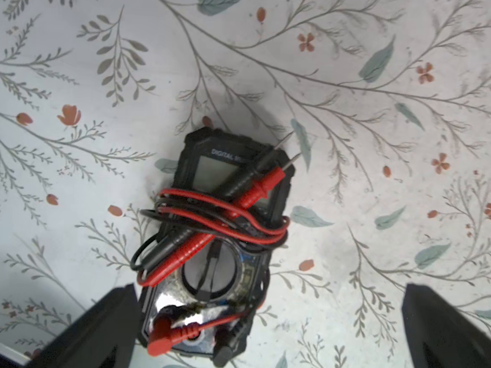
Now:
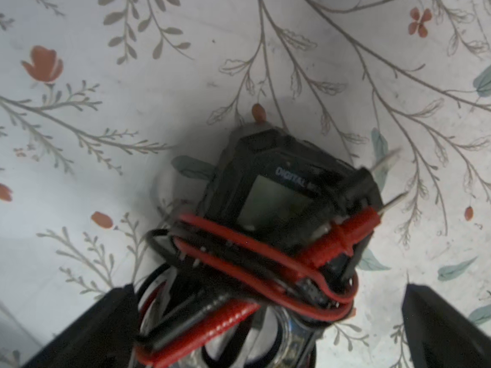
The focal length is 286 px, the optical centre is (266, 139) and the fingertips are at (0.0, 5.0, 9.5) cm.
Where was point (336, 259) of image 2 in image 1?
[261, 204]
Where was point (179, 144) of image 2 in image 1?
[158, 151]
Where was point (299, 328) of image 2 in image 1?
[248, 258]
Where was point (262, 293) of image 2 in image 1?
[211, 227]
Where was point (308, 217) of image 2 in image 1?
[237, 177]
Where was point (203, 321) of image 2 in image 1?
[175, 251]
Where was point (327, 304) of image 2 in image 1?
[259, 234]
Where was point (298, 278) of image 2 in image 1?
[235, 216]
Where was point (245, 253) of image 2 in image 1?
[199, 204]
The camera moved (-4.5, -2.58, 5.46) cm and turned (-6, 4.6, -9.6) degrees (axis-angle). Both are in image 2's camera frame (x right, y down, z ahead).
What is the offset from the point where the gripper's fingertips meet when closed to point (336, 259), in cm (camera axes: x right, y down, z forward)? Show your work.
Match in image 1: (261, 204)
Lens distortion: small
With the camera's turn undone = (261, 204) rotated by (6, -4.6, 9.6) degrees = (230, 170)
Shift in x = 230 - 336 = -106 px
Pixels from centre = 230 - 266 = -36 px
Depth = (focal length * move right - pixels from centre * move ahead) / shift = (286 * (-4.5) - (-36) * 5.46) / (-106) = (-1287 - (-196.56)) / (-106) = -1090.44 / (-106) = 10.3 cm
Right of the camera: about 2.5 cm
Down from the camera: about 4.1 cm
Offset = (right, down, depth) - fingertips = (2.5, 4.1, 10.3) - (0.0, 5.0, 9.5) = (2.5, -0.9, 0.8) cm
Would closing now pinch that exact spot? maybe
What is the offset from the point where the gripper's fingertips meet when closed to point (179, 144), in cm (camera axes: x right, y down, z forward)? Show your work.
Match in image 1: (158, 151)
Lens distortion: small
With the camera's turn undone = (158, 151) rotated by (6, -4.6, 9.6) degrees = (132, 100)
Shift in x = 132 - 179 = -47 px
Pixels from centre = 132 - 266 = -134 px
Depth = (focal length * move right - pixels from centre * move ahead) / shift = (286 * (-4.5) - (-134) * 5.46) / (-47) = (-1287 - (-731.64)) / (-47) = -555.36 / (-47) = 11.8 cm
Right of the camera = (x - centre x) * depth / focal length = (179 - 266) * 11.8 / 286 = -3.6 cm
Down from the camera = (y - centre y) * depth / focal length = (144 - 139) * 11.8 / 286 = 0.2 cm
Offset = (right, down, depth) - fingertips = (-3.6, 0.2, 11.8) - (0.0, 5.0, 9.5) = (-3.6, -4.8, 2.3) cm
Would closing now pinch that exact spot? no
